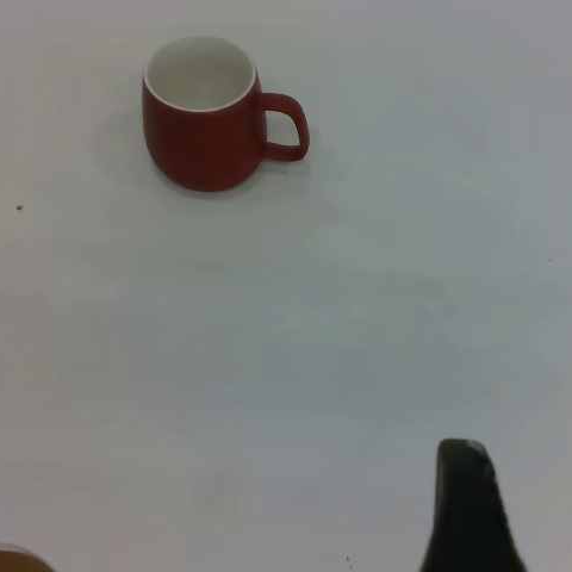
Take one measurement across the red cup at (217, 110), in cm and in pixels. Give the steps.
Real size ≈ 11.0 cm
Opposite edges: (188, 37), (245, 178)
Size in pixels = sqrt((245 - 188)^2 + (178 - 37)^2) = 152 px
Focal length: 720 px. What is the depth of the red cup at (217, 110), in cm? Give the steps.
Distance from the camera = focal length * real size / size in pixels = 720 * 11.0 / 152 = 52.1 cm
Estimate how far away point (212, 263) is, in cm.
54.1
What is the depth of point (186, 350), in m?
0.50
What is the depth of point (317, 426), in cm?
48.2
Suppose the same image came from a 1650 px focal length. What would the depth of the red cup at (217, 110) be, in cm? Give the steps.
Distance from the camera = focal length * real size / size in pixels = 1650 * 11.0 / 152 = 119.4 cm
